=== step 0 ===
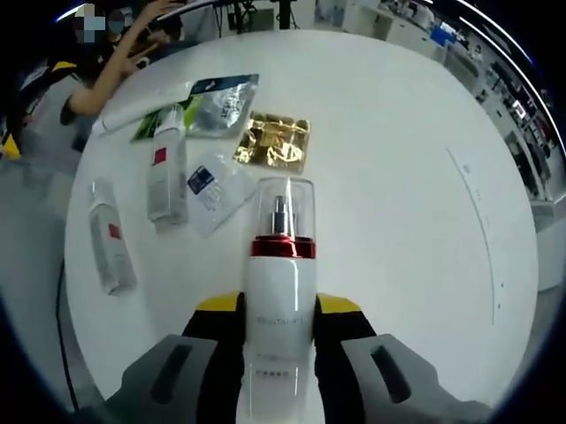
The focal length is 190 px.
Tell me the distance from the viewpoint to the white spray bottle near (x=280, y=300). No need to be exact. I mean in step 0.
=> 0.09 m
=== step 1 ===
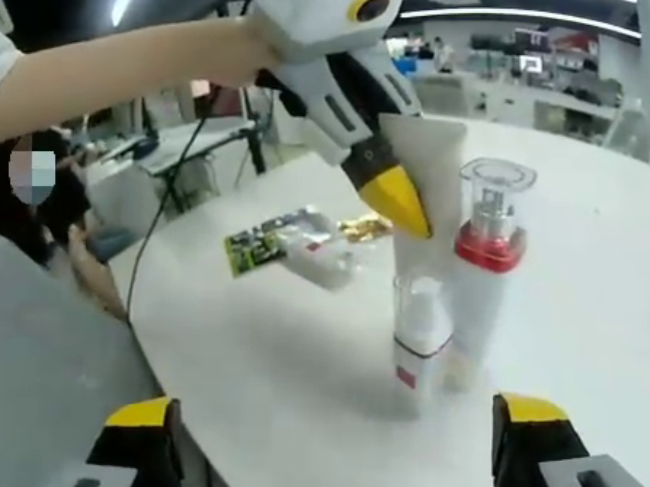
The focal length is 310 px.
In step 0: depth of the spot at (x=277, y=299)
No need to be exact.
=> 0.09 m
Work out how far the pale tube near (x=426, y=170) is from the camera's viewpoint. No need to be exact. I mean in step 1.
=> 0.17 m
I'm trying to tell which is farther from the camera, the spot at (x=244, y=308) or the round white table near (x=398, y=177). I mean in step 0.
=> The round white table near (x=398, y=177)
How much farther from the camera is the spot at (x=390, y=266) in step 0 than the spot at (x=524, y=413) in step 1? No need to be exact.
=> 0.06 m
